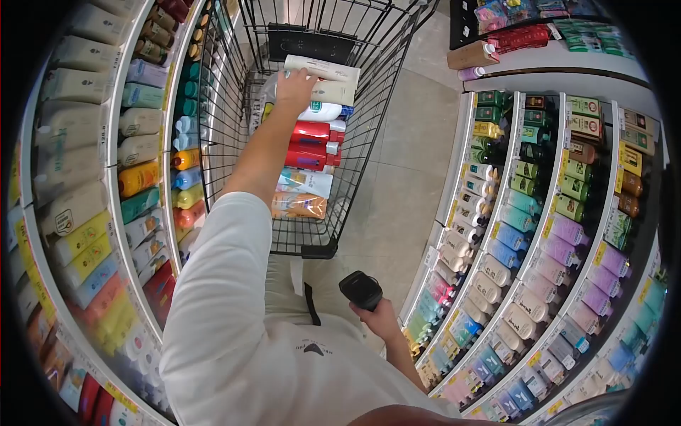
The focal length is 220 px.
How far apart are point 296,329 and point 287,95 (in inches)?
17.57

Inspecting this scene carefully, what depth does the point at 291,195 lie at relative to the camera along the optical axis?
0.635m

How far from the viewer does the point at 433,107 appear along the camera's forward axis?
1.140 m

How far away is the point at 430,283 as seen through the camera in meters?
1.401

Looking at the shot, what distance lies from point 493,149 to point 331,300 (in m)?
1.169

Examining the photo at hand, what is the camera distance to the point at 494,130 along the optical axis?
3.003ft

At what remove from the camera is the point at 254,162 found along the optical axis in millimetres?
269

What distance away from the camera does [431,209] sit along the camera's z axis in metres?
1.405

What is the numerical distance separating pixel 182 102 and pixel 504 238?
1.599 m

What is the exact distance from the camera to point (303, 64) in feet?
1.524

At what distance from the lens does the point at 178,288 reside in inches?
6.07

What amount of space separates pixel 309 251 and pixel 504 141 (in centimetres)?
122.2

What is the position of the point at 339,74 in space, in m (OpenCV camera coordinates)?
(-0.007, -0.396, 0.502)

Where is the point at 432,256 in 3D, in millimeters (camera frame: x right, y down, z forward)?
(614, 254, 1375)

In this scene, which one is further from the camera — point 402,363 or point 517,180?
point 517,180

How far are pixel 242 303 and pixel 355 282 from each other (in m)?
0.332

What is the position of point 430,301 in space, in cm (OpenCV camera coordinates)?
(62.7, 58.6, 138.2)

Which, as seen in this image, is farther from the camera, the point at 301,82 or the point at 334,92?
the point at 334,92

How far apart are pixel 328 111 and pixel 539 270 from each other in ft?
3.496

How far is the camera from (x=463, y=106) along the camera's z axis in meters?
1.117

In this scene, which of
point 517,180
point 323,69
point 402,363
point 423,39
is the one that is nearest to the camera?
point 402,363

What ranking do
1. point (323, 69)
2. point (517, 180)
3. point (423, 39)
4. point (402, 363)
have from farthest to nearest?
point (423, 39)
point (517, 180)
point (323, 69)
point (402, 363)
